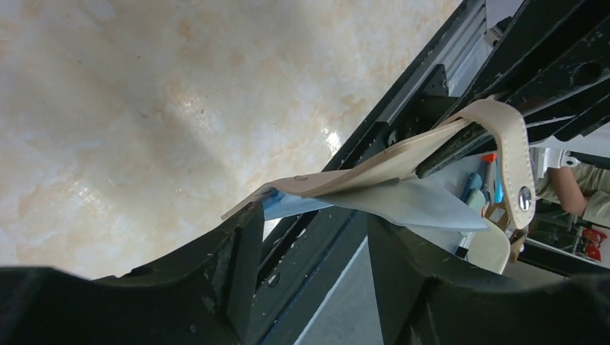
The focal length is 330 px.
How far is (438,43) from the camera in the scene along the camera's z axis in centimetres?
54.3

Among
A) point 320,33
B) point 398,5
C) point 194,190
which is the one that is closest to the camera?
point 194,190

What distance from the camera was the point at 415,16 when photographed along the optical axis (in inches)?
18.67

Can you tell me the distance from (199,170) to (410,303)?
0.772ft

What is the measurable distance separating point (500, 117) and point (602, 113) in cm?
7.6

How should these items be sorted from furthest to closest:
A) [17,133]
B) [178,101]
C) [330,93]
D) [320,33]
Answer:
[330,93] → [320,33] → [178,101] → [17,133]

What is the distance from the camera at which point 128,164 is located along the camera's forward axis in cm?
24.1

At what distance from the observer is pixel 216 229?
110 millimetres

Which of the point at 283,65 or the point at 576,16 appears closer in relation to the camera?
the point at 576,16

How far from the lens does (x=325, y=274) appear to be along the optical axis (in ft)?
1.439

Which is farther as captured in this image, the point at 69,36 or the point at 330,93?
the point at 330,93

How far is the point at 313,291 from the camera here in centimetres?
42.8

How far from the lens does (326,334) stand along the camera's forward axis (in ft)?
1.553

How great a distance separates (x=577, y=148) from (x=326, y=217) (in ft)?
1.042

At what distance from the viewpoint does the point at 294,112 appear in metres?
0.346

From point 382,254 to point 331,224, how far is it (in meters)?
0.320

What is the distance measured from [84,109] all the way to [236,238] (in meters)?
0.178

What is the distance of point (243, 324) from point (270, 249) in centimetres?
25.4

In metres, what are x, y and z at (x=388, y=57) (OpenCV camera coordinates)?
(0.115, -0.159, 0.448)

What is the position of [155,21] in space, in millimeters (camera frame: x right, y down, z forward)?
(-107, -108, 233)

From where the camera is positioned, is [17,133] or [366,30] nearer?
[17,133]

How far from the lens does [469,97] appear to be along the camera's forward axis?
0.151 metres

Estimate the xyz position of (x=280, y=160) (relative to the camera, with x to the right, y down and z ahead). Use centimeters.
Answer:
(-2.5, -1.3, 34.7)
